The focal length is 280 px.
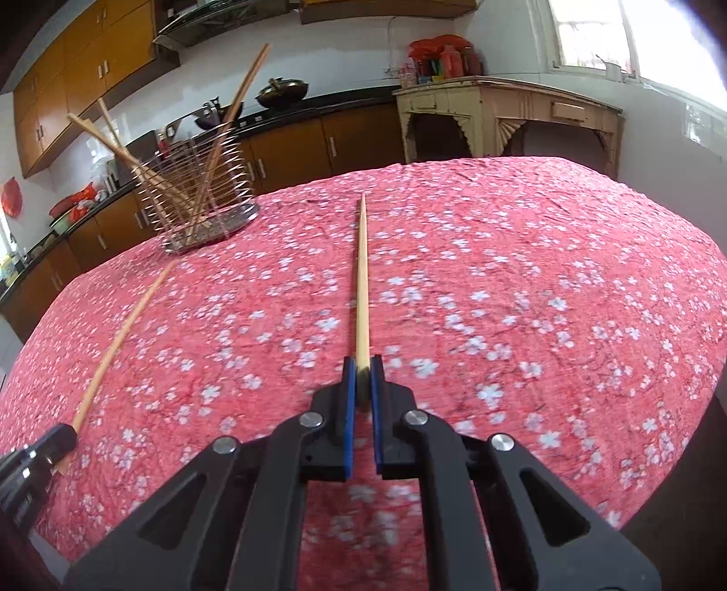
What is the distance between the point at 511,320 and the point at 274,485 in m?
0.141

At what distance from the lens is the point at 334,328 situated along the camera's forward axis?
0.159 metres

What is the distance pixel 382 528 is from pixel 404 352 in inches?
3.35

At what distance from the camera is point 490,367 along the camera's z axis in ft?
0.402

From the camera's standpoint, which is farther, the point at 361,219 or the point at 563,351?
the point at 361,219

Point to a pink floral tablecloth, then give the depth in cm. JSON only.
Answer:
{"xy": [523, 282], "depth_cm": 16.3}

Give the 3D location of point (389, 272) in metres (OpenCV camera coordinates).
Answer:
(0.018, -0.016, 0.193)

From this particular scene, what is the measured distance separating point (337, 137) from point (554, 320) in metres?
1.413

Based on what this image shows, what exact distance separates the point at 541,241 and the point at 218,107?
175.6 cm

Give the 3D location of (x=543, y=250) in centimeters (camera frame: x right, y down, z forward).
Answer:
(14.4, -3.7, 18.7)

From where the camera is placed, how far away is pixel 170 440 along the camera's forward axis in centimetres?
10.8

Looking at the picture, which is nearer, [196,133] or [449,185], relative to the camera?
[449,185]

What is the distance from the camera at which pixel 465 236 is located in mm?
220

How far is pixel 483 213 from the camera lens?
0.823ft

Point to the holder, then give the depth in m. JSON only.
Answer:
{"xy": [200, 191], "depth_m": 0.274}

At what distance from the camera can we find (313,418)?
79 mm

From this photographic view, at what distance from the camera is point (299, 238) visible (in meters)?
0.262

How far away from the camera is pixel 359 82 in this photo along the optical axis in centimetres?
151.8

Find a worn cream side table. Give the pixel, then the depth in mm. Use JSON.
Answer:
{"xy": [500, 118], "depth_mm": 599}

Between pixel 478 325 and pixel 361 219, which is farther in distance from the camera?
pixel 361 219
